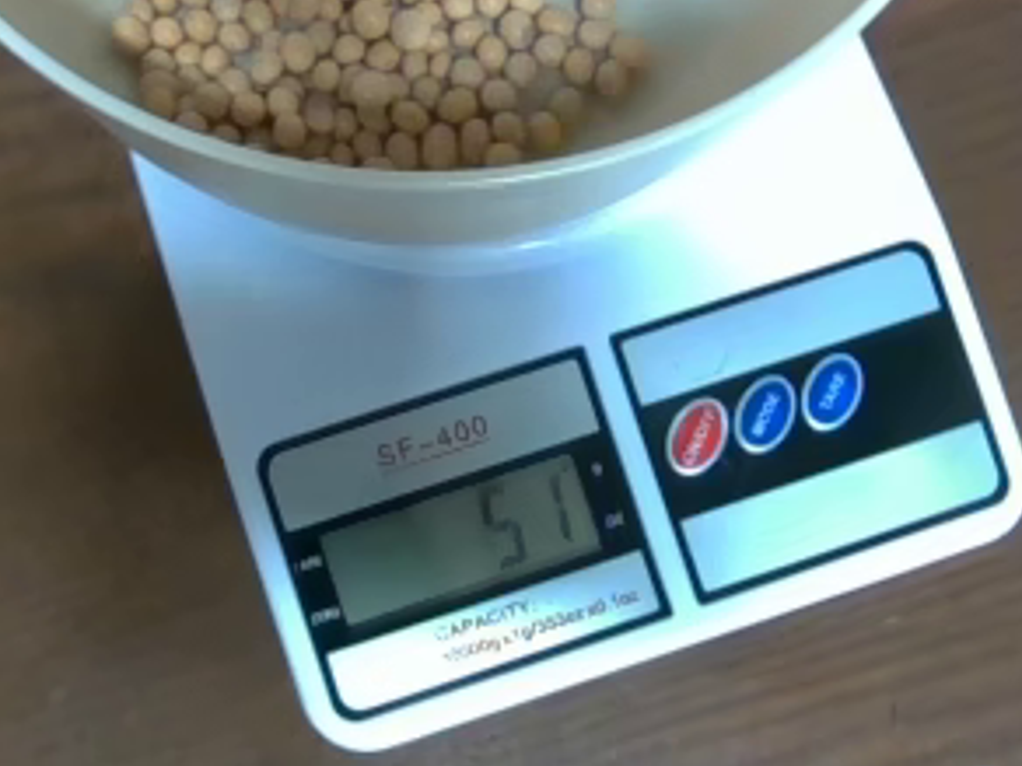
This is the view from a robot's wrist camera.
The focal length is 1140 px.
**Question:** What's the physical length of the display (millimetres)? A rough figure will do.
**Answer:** 51 mm

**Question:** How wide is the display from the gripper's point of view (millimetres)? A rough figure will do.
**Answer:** 20 mm

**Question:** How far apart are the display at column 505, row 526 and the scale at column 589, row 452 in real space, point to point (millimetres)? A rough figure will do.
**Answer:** 22 mm

